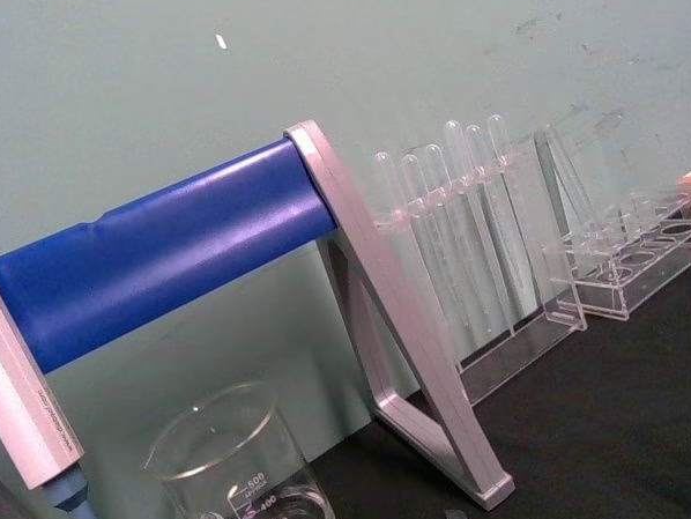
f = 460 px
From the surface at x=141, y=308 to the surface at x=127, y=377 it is 20.3 centimeters.
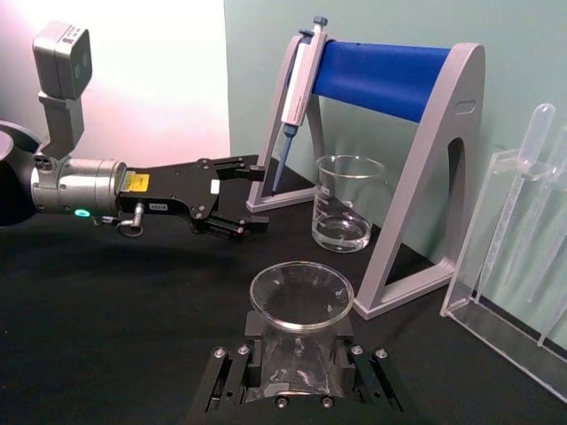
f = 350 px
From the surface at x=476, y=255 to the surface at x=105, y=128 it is 96.4 centimeters.
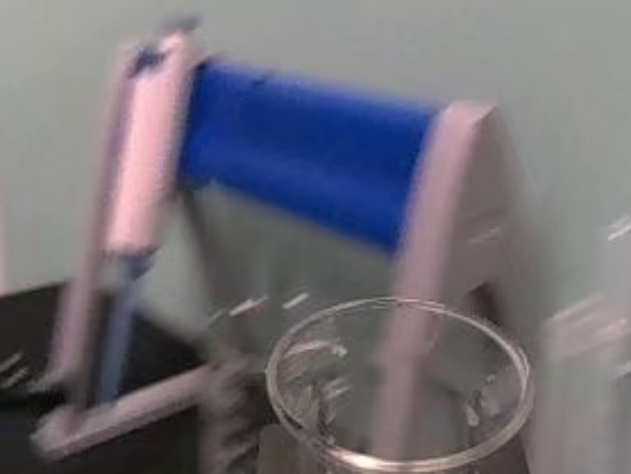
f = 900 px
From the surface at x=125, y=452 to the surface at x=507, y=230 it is 33.9 centimeters.
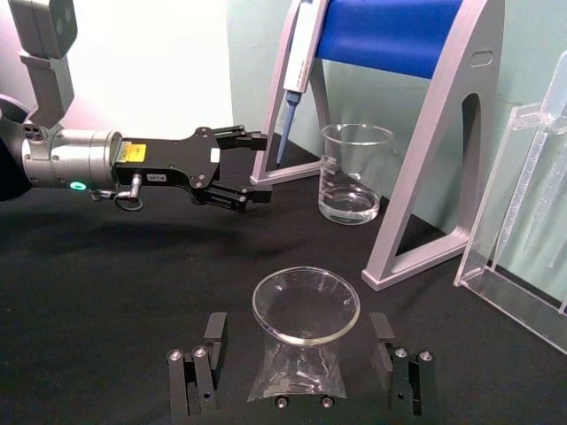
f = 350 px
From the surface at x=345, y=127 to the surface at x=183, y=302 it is 31.8 centimeters.
